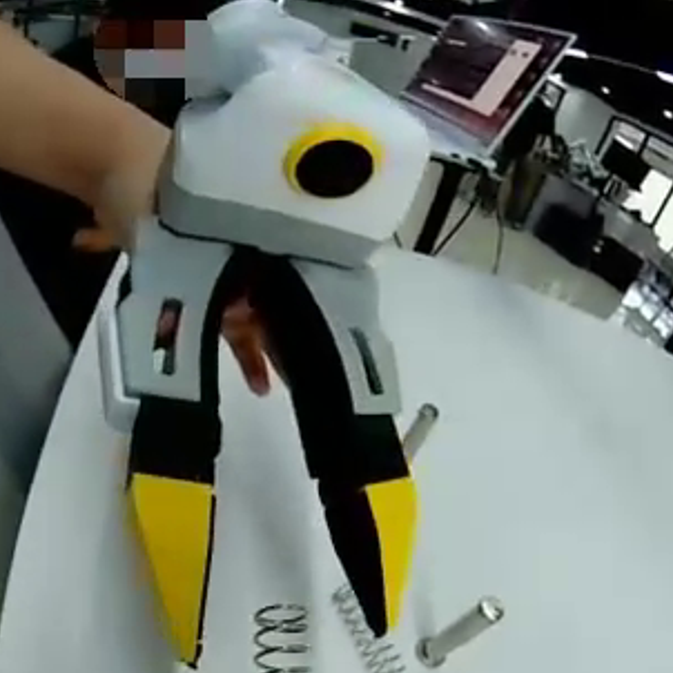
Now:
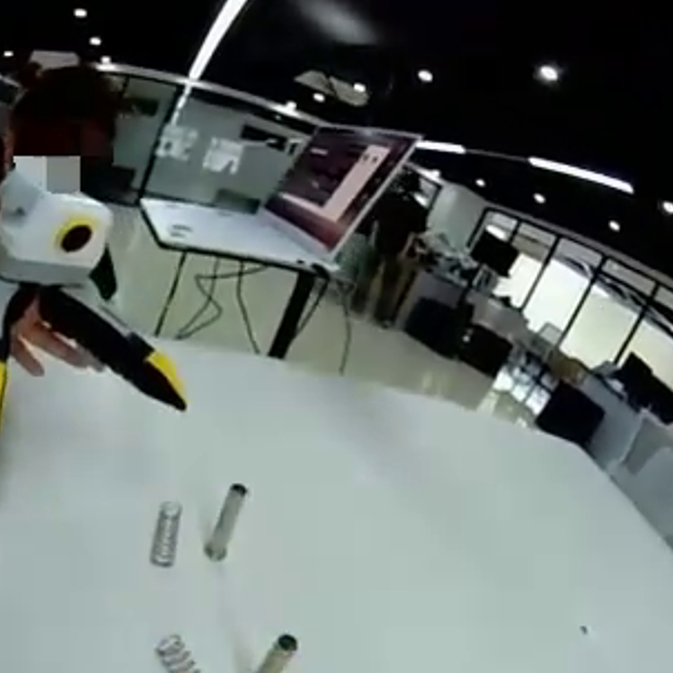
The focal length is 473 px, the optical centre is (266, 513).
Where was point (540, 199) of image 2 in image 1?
[669, 115]
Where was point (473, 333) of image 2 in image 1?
[604, 244]
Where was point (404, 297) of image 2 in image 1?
[534, 200]
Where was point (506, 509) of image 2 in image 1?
[665, 448]
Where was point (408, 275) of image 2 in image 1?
[538, 178]
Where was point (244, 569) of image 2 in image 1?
[429, 496]
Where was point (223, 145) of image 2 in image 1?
[330, 41]
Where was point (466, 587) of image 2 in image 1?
[633, 535]
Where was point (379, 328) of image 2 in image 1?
[510, 229]
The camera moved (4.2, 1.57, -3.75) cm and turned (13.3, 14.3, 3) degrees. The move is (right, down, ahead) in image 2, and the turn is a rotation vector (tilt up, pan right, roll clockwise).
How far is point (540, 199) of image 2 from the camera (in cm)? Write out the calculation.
Same point in image 1: (669, 115)
Lens distortion: too large to triangulate
Depth ≈ 408.9 cm
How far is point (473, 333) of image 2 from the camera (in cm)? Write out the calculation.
Same point in image 1: (604, 244)
Lens distortion: too large to triangulate
Depth ≈ 431.9 cm
